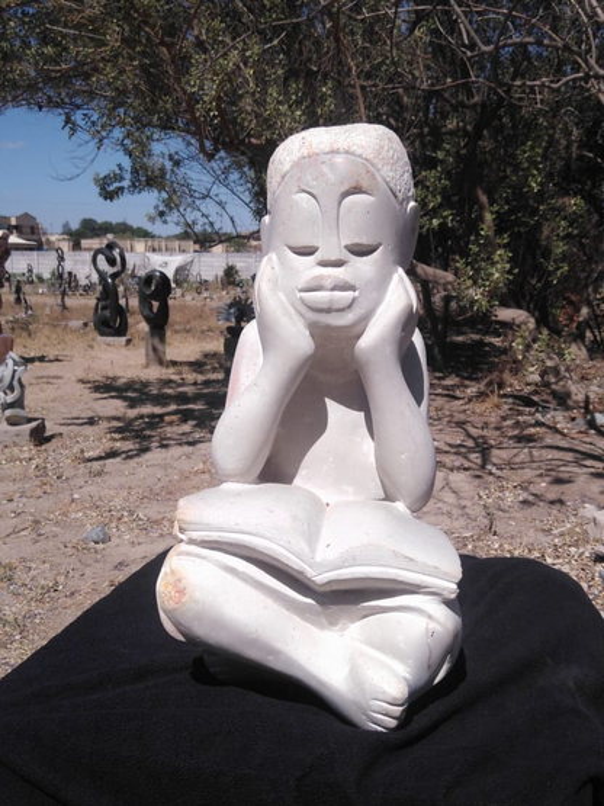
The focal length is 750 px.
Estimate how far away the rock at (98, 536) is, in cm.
436.7
